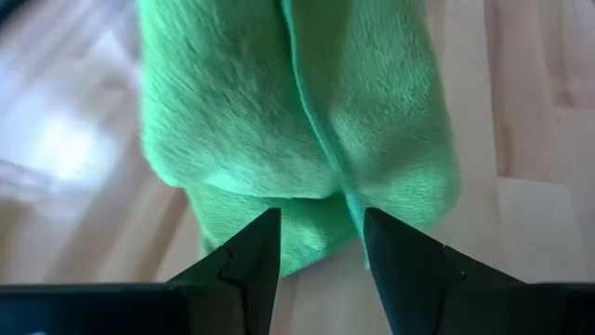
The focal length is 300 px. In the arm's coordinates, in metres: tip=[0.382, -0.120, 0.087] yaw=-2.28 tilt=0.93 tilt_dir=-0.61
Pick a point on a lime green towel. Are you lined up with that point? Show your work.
Lime green towel: pixel (234, 147)
Spot straight below the gripper: (338, 283)
Gap right in the image ≈ -0.034 m
Gap up in the image ≈ 0.029 m
Image right, in the arm's axes = (cos(yaw), sin(yaw)) = (cos(-2.28), sin(-2.28)) = (-0.651, -0.759)
Image up, in the arm's axes = (-sin(yaw), cos(yaw)) = (0.759, -0.651)
Move = gap right × image right + gap up × image up = -0.034 × (-0.651, -0.759) + 0.029 × (0.759, -0.651) = (0.044, 0.007) m
Goal = tip + move = (0.382, -0.120) + (0.044, 0.007) = (0.426, -0.113) m
Length of the move = √(0.044² + 0.007²) = 0.045 m
Lined up (within 0.02 m)? 0.045 ≥ 0.02, so no
